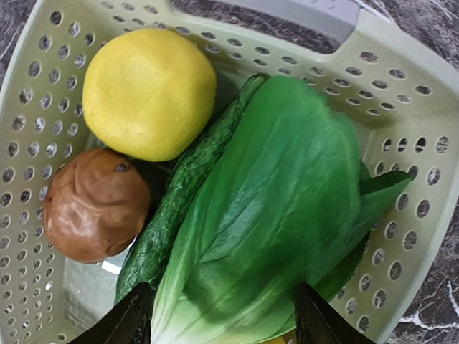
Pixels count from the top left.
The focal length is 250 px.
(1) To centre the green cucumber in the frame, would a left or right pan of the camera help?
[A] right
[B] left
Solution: [B] left
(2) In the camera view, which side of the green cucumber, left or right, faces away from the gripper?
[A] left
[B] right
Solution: [A] left
